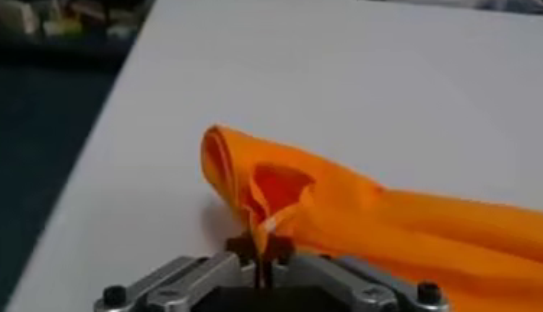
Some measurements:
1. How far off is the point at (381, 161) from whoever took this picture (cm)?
35
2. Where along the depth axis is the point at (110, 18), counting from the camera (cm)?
181
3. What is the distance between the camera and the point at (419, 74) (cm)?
45
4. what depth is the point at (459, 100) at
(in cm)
43
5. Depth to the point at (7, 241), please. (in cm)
117
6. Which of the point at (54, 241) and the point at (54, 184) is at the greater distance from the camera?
point at (54, 184)
